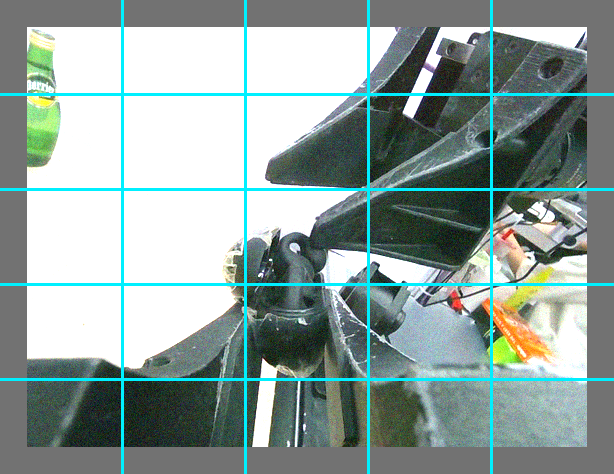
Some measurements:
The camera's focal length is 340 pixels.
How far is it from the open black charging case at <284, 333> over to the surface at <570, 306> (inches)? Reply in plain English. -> roughly 38.4 inches
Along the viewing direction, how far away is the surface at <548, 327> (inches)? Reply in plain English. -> That's 32.3 inches.
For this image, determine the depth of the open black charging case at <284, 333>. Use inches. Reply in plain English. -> Somewhere near 4.1 inches.
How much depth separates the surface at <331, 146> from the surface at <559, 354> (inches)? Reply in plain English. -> That's about 23.3 inches.
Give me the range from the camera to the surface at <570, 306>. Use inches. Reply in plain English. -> It's about 32.6 inches away.
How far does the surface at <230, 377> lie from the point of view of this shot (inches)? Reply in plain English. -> Somewhere near 2.9 inches.
